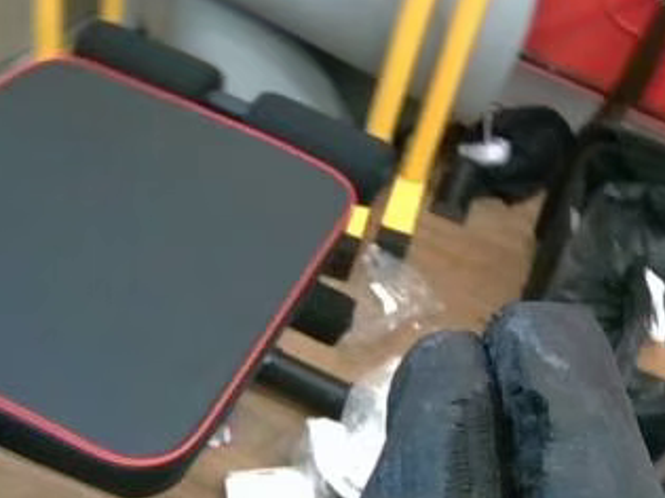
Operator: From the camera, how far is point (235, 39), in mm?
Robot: Somewhere near 1115 millimetres.
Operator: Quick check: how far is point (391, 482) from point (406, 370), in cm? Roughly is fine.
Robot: About 2 centimetres.
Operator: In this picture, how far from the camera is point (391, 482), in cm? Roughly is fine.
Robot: About 8 centimetres from the camera.
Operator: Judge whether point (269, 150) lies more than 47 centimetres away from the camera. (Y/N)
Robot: Y.
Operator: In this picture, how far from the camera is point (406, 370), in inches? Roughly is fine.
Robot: Maybe 4 inches.
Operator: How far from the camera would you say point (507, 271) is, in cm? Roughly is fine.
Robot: It's 119 centimetres away.
